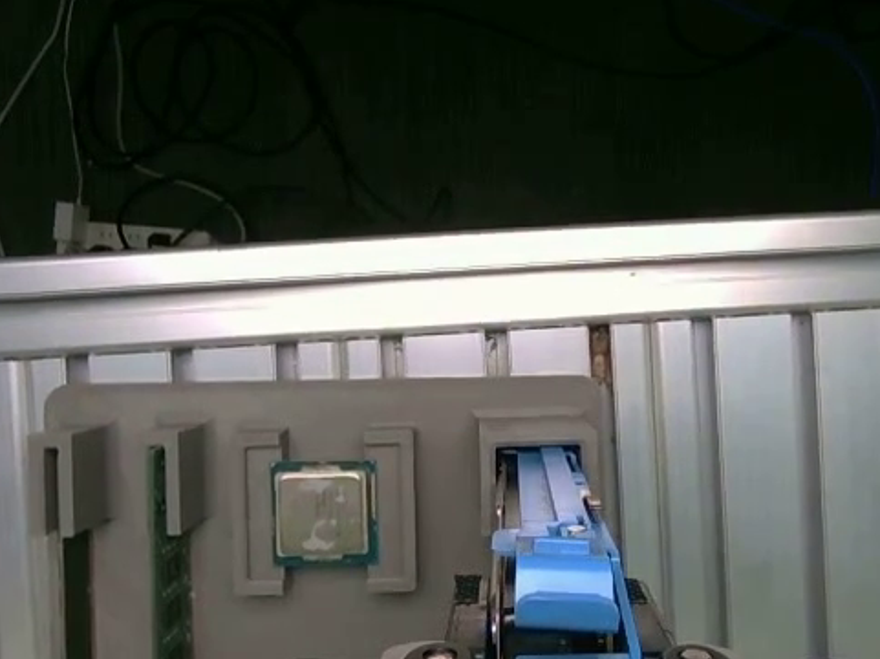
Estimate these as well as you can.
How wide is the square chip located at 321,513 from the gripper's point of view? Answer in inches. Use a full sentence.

Measured across, the square chip located at 321,513 comes to 1.4 in.

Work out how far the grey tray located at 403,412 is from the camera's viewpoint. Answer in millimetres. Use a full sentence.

Looking through the camera, the grey tray located at 403,412 is about 271 mm away.

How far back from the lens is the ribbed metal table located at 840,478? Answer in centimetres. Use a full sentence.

The ribbed metal table located at 840,478 appears at a camera distance of 28.7 cm.

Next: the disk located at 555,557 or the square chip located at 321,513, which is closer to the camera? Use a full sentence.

Weighing the disk located at 555,557 against the square chip located at 321,513 for camera distance, the nearer is the disk.

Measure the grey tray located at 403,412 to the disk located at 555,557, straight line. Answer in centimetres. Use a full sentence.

In the real scene, the grey tray located at 403,412 and the disk located at 555,557 are separated by 14.2 cm, point to point.

